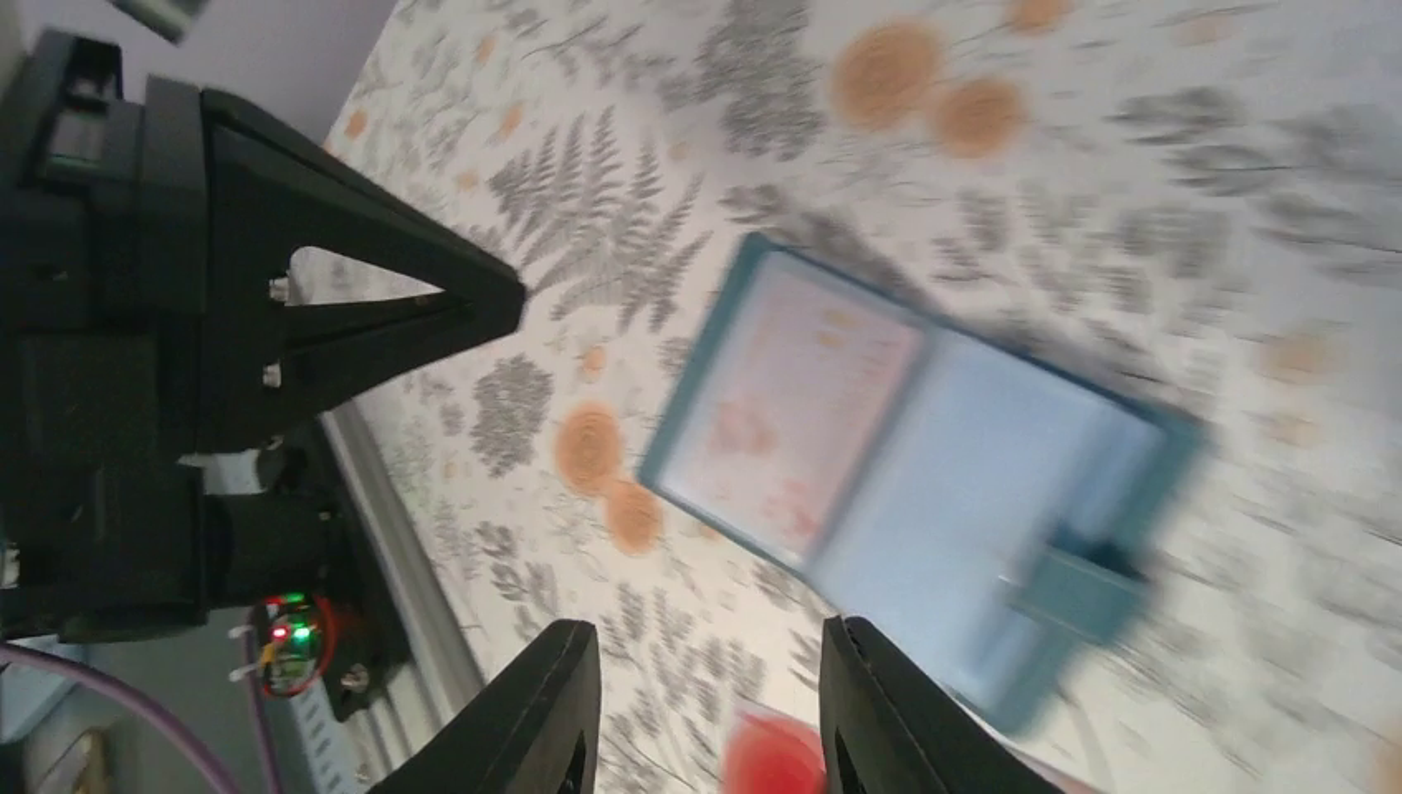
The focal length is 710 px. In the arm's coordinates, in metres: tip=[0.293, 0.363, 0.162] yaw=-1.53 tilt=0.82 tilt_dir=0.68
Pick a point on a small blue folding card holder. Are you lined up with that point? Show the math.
Small blue folding card holder: at (903, 459)
Where the gripper would land if lowered straight down: (977, 588)
Offset right in the picture ≈ -0.020 m
Offset up in the picture ≈ 0.040 m
Picture right, in the arm's axes = (cos(yaw), sin(yaw)) = (cos(-1.53), sin(-1.53)) = (0.041, -0.999)
Picture up, in the arm's axes = (-sin(yaw), cos(yaw)) = (0.999, 0.041)
Move = offset right × picture right + offset up × picture up = -0.020 × (0.041, -0.999) + 0.040 × (0.999, 0.041) = (0.039, 0.022) m
Target = tip + move = (0.293, 0.363) + (0.039, 0.022) = (0.332, 0.385) m
Distance to move = √(0.039² + 0.022²) = 0.045 m
Lined up (within 0.02 m)? 0.045 ≥ 0.02, so no
